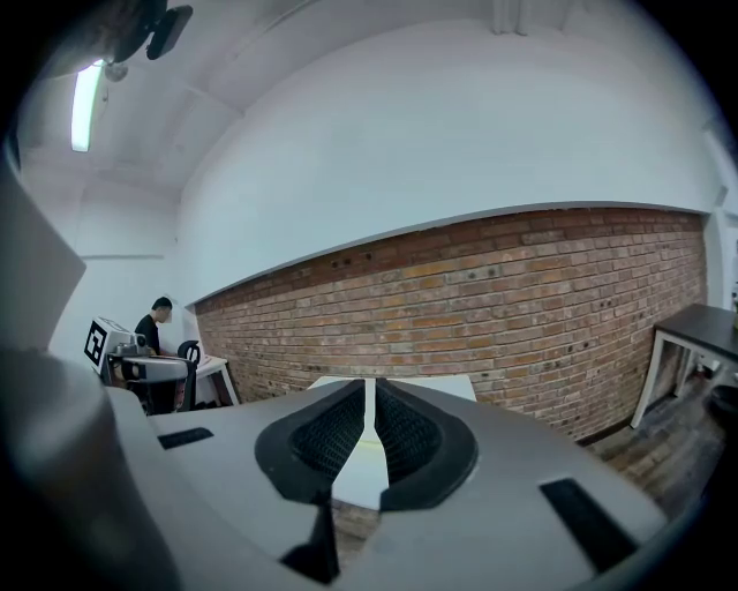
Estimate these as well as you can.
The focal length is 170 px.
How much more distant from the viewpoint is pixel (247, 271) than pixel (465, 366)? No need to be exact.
about 0.26 m

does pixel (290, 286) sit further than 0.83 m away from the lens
yes

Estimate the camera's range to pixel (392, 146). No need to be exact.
about 0.62 m

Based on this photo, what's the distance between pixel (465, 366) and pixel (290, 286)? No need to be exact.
about 1.08 m

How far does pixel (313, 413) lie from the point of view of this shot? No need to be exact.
about 0.07 m

